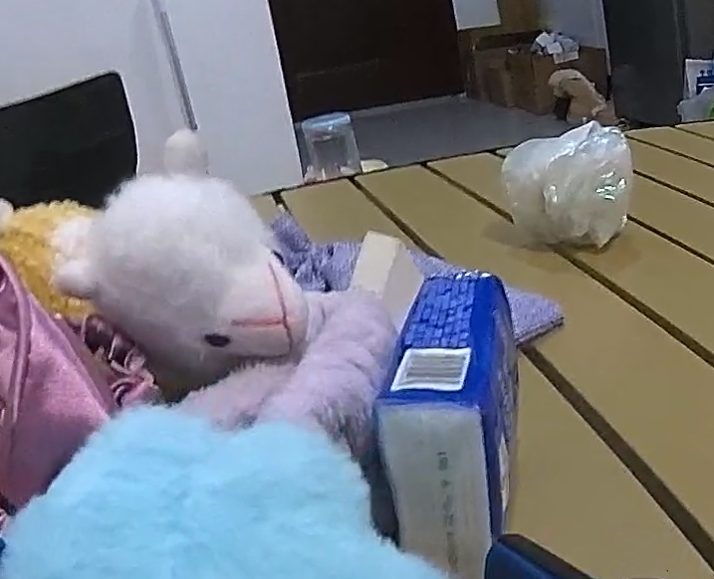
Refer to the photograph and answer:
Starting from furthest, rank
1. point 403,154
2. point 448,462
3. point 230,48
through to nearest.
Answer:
point 403,154 > point 230,48 > point 448,462

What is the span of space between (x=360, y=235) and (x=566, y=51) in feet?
11.051

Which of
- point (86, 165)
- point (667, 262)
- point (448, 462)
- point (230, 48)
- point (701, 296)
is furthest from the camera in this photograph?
point (230, 48)

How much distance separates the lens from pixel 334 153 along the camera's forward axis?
1859 mm

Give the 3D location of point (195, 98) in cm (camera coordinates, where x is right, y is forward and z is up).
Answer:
(-36.7, 167.8, 45.2)

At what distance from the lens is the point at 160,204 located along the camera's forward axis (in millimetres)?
186

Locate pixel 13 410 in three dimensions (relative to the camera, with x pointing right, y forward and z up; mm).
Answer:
(-77, 152, -26)

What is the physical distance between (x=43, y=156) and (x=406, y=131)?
2490 millimetres

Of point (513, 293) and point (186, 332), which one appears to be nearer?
point (186, 332)

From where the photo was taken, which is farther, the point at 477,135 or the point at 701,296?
the point at 477,135

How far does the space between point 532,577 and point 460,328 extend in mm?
80

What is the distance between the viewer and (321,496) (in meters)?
0.124

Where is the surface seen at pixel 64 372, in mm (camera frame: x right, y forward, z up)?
(-65, 156, -18)

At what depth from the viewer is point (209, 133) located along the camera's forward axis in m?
1.712

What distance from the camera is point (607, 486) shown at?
0.201 meters

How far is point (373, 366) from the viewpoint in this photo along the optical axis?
180 millimetres

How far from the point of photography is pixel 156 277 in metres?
0.183

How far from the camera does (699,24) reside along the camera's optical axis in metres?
2.367

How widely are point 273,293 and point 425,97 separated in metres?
4.091

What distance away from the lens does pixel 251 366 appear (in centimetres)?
19.1

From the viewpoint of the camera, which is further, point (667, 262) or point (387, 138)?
point (387, 138)

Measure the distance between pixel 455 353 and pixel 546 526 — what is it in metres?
0.058

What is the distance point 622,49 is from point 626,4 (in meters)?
0.210
